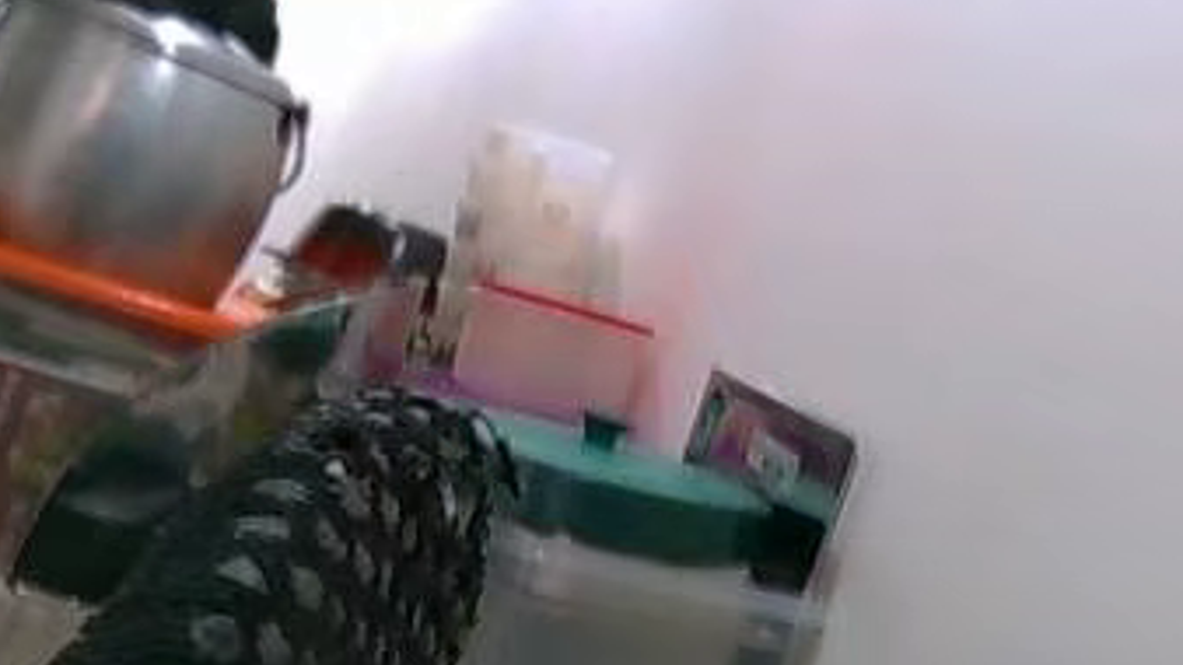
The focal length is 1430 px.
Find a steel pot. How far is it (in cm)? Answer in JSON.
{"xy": [120, 145], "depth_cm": 113.4}
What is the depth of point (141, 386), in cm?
115.2
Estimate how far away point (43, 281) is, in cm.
109.6
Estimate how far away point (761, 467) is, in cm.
118.8
